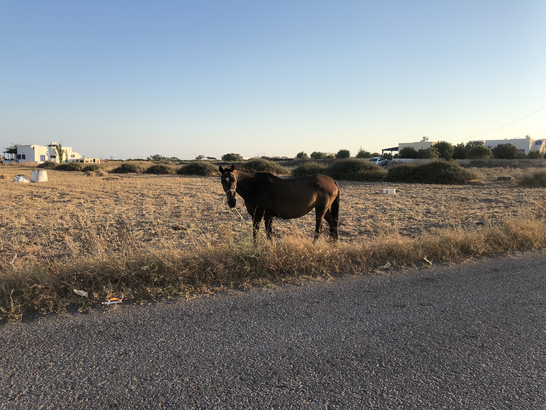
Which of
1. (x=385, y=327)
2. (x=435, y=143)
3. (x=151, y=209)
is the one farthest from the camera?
(x=435, y=143)

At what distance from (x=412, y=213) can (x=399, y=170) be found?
19.3 m

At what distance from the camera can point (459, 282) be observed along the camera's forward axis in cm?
450

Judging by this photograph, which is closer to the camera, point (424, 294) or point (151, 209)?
point (424, 294)

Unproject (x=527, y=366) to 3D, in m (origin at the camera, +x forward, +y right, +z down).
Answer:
(2.64, 2.11, 1.33)

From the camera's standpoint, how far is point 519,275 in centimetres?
477

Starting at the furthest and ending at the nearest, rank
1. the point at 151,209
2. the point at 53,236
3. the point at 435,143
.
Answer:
the point at 435,143, the point at 151,209, the point at 53,236

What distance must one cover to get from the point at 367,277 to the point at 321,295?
101 centimetres

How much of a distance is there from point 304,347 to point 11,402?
221 centimetres

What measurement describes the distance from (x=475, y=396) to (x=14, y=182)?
27783 millimetres

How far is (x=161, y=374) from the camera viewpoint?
2504 millimetres

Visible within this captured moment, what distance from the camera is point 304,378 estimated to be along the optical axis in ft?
8.09

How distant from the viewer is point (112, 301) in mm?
3770

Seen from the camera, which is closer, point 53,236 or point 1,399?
point 1,399

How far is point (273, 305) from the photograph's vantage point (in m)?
3.72

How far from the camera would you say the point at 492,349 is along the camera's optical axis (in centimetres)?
288

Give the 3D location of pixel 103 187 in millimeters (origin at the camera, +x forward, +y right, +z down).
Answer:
(20281, -10755, -1131)

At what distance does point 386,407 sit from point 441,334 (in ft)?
4.25

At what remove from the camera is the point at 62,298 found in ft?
12.4

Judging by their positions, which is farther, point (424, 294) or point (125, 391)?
point (424, 294)

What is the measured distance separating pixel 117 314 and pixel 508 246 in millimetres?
6799

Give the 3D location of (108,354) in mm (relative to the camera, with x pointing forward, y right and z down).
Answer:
(2764, -1424, 1298)

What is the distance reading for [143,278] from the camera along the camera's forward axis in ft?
14.1
